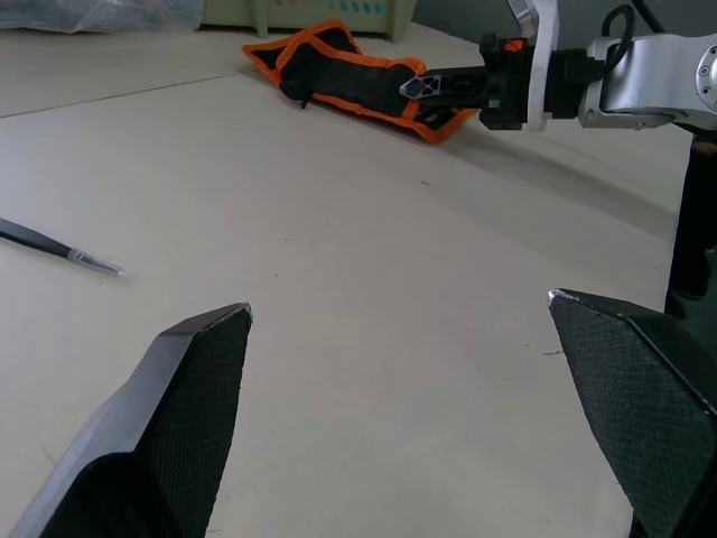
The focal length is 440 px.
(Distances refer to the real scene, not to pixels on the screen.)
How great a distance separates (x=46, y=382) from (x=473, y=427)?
0.143m

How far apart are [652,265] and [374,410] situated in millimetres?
229

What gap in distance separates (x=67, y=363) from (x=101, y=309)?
0.025 meters

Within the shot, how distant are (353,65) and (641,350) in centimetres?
36.1

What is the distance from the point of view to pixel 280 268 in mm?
201

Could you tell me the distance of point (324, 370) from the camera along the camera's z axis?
16.5cm

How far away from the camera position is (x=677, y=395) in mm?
62

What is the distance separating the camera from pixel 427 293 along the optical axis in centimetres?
21.1

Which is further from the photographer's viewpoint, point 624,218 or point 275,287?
point 624,218

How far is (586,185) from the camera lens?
0.360 metres

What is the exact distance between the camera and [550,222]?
29.9cm

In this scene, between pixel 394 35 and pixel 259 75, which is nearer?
pixel 259 75

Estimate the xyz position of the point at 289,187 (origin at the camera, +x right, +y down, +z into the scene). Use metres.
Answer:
(-0.040, -0.047, 0.259)

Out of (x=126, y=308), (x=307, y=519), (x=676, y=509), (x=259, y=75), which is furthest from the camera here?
(x=259, y=75)

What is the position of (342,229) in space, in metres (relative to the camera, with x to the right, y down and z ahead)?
(-0.009, -0.021, 0.237)

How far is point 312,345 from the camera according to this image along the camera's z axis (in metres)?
0.172

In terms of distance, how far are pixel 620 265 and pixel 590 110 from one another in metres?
0.109

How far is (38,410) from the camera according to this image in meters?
0.130

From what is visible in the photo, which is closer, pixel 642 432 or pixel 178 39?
pixel 642 432

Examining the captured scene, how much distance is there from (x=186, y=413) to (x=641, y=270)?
0.292 m

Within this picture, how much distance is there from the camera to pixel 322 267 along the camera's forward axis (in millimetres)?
208

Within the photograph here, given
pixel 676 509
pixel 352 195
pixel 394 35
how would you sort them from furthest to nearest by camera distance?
1. pixel 394 35
2. pixel 352 195
3. pixel 676 509

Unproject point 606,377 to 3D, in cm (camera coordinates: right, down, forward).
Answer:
(4.5, 2.0, 7.9)
